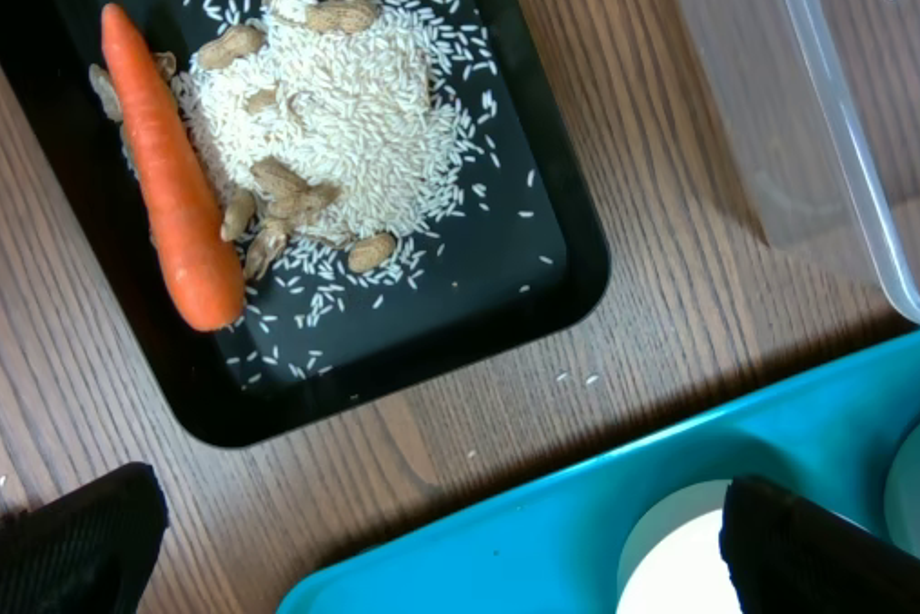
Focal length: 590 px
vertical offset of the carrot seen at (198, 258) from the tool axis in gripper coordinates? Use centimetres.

down by 2.2cm

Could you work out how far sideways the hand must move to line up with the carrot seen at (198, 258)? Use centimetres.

left by 9.9cm

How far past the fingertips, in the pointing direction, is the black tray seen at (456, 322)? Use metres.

0.163m

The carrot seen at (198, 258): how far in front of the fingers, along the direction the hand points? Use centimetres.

14.9cm

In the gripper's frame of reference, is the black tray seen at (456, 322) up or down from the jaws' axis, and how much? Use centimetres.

down by 5.9cm

